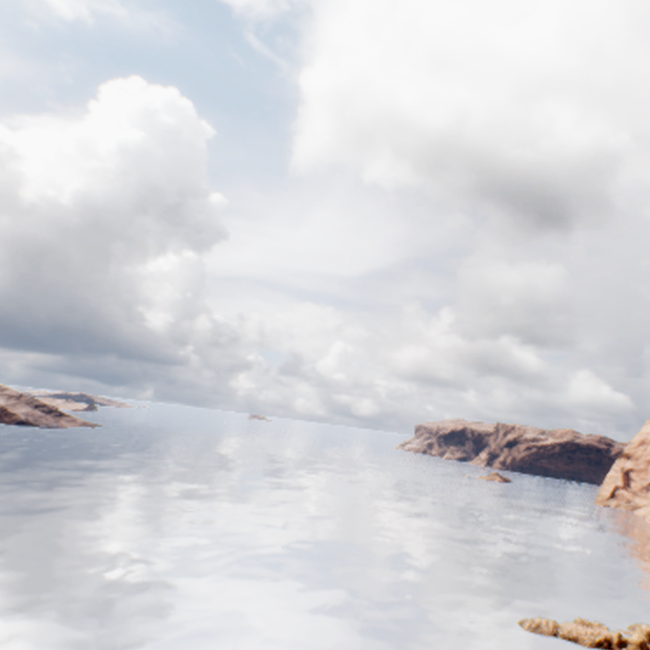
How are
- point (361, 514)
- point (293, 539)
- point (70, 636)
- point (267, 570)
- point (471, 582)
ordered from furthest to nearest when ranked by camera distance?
point (361, 514)
point (293, 539)
point (471, 582)
point (267, 570)
point (70, 636)

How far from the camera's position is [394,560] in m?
47.0

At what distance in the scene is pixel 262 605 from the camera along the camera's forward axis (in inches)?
1294

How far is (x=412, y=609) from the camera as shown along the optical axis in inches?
1380

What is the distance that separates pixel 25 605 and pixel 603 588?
4342cm

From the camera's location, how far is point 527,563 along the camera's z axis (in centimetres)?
5127

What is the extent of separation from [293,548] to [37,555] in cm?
1946

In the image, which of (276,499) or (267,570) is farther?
(276,499)

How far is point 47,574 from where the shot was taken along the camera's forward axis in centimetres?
3432

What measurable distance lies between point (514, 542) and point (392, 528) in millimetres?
13939

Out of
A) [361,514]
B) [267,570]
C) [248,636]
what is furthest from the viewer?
[361,514]

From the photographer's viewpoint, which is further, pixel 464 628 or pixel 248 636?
pixel 464 628

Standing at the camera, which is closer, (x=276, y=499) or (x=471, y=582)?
(x=471, y=582)

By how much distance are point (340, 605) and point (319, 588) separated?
3209 millimetres

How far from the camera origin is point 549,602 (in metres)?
39.8

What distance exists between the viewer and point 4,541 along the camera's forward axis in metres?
40.1

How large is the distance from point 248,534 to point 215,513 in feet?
28.3

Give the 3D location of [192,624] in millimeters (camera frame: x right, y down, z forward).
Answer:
(-6879, 15943, 29050)

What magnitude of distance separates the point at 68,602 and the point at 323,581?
54.2 feet

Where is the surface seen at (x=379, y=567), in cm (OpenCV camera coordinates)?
(451, 1992, 4425)

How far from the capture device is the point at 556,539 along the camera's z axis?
6573 centimetres

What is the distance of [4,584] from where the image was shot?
3188 centimetres

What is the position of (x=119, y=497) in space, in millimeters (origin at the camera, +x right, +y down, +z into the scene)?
(-21833, 18866, 60202)
